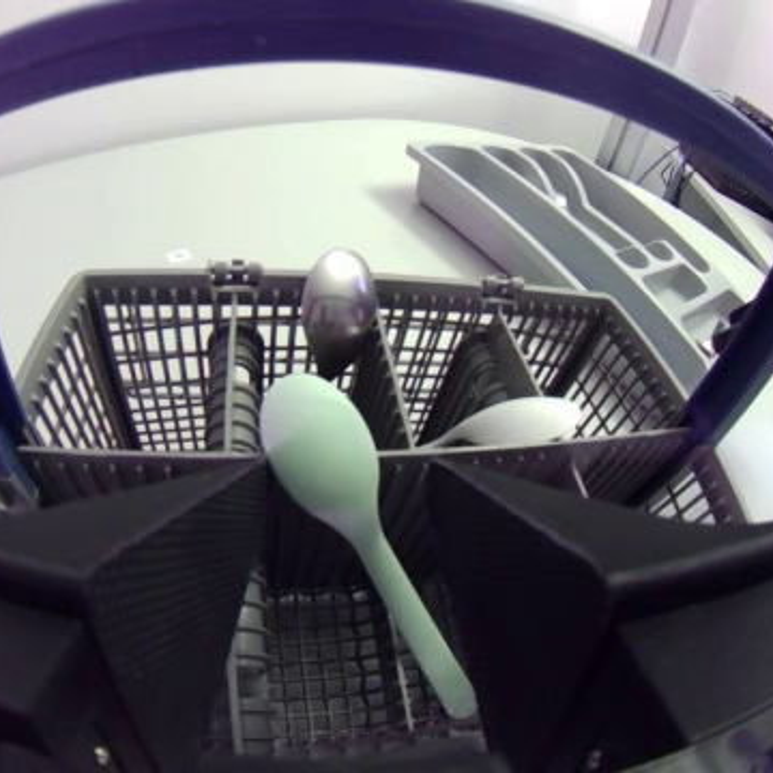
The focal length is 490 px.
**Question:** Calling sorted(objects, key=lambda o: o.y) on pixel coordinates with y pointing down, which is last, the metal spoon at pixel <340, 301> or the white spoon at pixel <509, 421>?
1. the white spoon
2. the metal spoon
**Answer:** 1

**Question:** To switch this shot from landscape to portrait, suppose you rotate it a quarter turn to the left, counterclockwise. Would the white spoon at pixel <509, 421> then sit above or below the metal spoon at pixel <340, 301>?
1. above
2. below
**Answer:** 1

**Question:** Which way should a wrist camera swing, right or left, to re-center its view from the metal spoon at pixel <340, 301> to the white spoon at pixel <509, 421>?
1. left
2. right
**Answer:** 2

